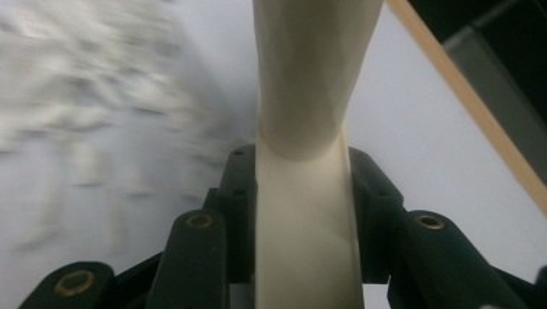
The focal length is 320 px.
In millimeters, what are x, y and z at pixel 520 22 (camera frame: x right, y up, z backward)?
(962, 515, -1251)

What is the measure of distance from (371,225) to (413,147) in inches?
7.06

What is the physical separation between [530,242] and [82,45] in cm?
35.0

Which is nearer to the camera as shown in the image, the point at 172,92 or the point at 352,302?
the point at 352,302

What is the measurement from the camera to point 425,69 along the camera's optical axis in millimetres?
297

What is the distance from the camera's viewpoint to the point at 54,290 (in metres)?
0.055

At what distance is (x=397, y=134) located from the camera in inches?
9.24

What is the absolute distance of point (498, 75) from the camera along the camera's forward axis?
1376 millimetres

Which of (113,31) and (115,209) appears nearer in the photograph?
(115,209)

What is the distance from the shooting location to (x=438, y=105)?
0.925ft

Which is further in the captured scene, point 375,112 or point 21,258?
point 375,112

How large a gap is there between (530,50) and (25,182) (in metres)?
1.658

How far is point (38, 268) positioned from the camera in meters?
0.103

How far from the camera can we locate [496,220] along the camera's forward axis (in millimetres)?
255

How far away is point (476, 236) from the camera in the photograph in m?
0.232

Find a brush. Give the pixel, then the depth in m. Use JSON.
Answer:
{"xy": [302, 229], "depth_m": 0.083}

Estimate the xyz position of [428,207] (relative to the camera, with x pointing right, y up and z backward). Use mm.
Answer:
(107, -37, -218)
